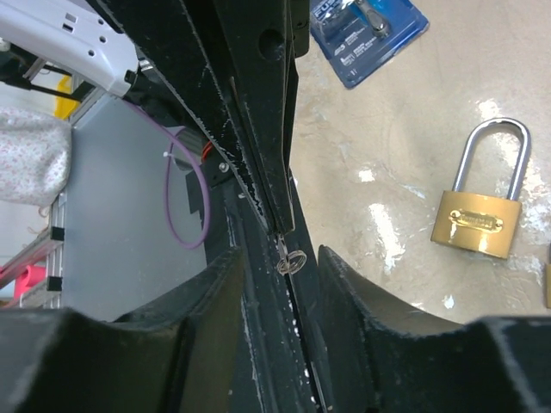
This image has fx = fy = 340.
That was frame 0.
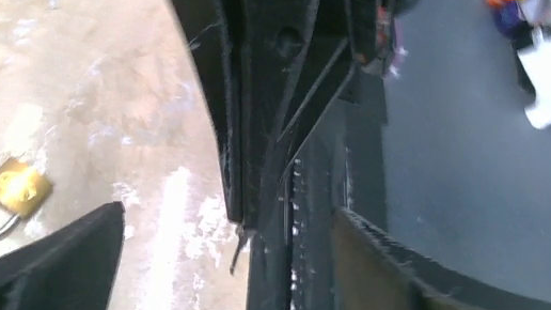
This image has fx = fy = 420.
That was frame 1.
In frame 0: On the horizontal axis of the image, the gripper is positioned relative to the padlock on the left.
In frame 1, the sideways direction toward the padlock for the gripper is left.
